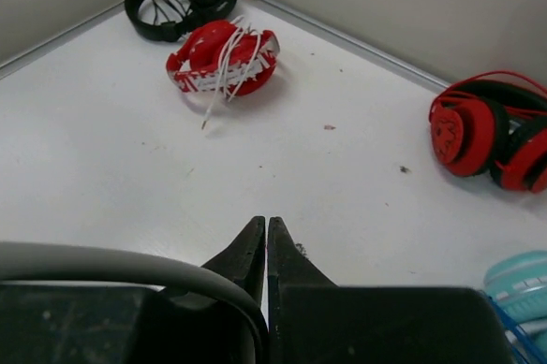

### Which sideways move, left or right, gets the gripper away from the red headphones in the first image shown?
left

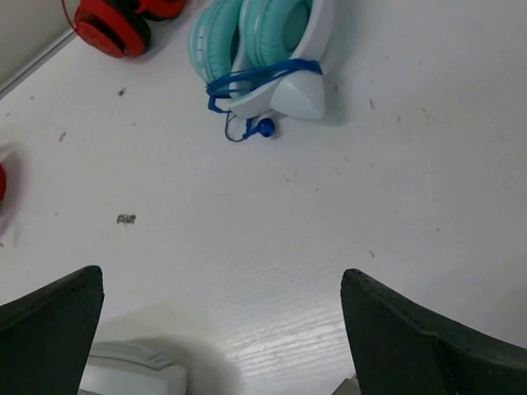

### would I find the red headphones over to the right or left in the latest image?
left

